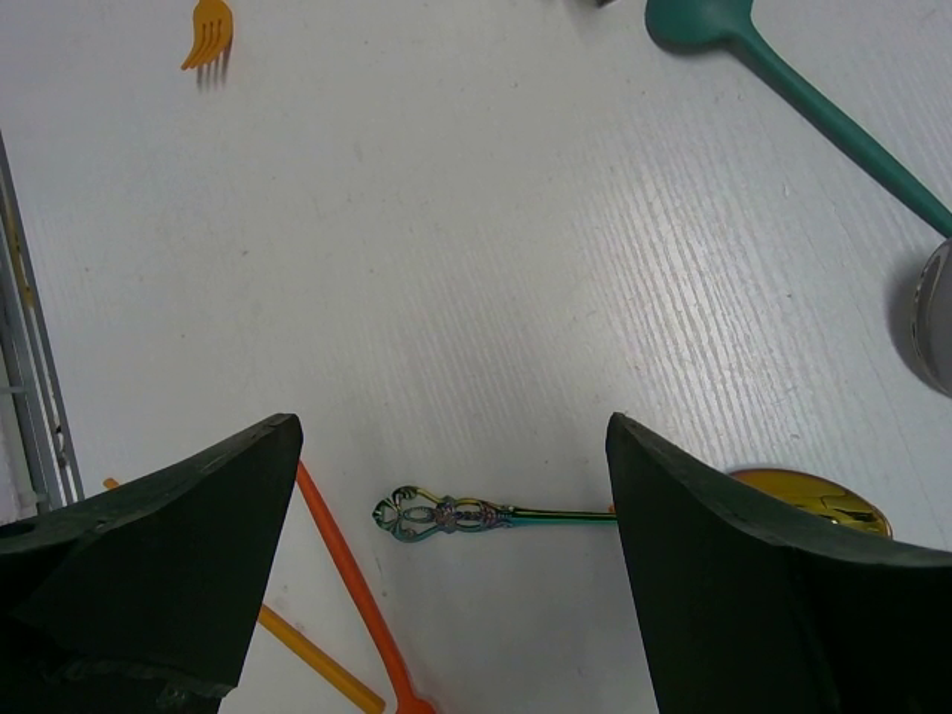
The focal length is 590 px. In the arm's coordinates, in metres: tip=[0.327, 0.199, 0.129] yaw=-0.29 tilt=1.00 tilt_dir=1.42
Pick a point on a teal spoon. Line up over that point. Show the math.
Teal spoon: pixel (682, 26)
Where the gripper would land: (518, 427)
Gap right in the image: about 0.074 m
Gap up in the image: about 0.172 m
Image right, in the arm's axes = (cos(yaw), sin(yaw)) = (cos(-0.29), sin(-0.29)) = (0.958, -0.286)
Image up, in the arm's axes = (-sin(yaw), cos(yaw)) = (0.286, 0.958)
Move = gap right * image right + gap up * image up = 0.074 * (0.958, -0.286) + 0.172 * (0.286, 0.958) = (0.120, 0.144) m
Target = tip + move = (0.327, 0.199) + (0.120, 0.144) = (0.447, 0.343) m
Length of the move = sqrt(0.120^2 + 0.144^2) = 0.187 m
Lined up before the move (within 0.02 m)? 0.187 >= 0.02, so no
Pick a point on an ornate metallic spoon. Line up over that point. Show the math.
Ornate metallic spoon: pixel (414, 513)
Where the gripper would land: (518, 427)
Gap right in the image: about -0.049 m
Gap up in the image: about -0.040 m
Image right, in the arm's axes = (cos(yaw), sin(yaw)) = (cos(-0.29), sin(-0.29)) = (0.958, -0.286)
Image up, in the arm's axes = (-sin(yaw), cos(yaw)) = (0.286, 0.958)
Move = gap right * image right + gap up * image up = -0.049 * (0.958, -0.286) + (-0.040) * (0.286, 0.958) = (-0.058, -0.024) m
Target = tip + move = (0.327, 0.199) + (-0.058, -0.024) = (0.269, 0.175) m
Length of the move = sqrt((-0.058)^2 + (-0.024)^2) = 0.063 m
Lined up before the move (within 0.02 m)? 0.063 >= 0.02, so no
